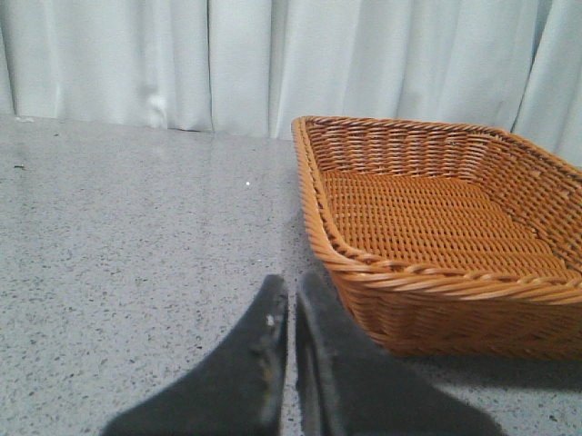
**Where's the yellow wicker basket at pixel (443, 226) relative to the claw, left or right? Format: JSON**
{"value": "right"}

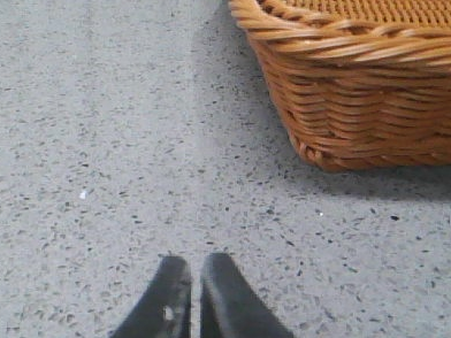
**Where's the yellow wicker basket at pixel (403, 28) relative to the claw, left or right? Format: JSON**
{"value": "right"}

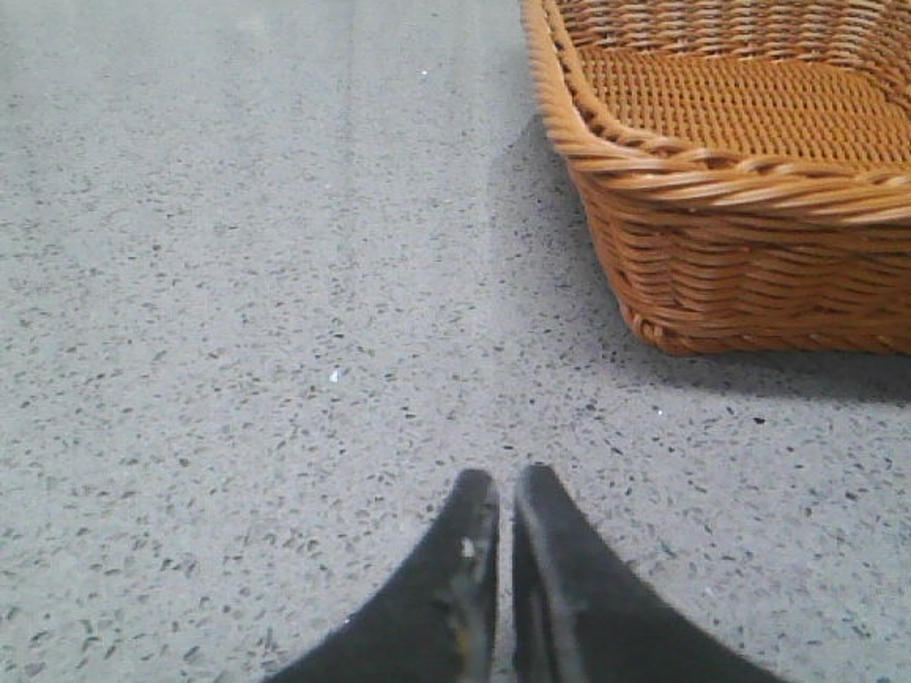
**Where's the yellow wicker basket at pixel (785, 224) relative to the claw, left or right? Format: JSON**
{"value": "right"}

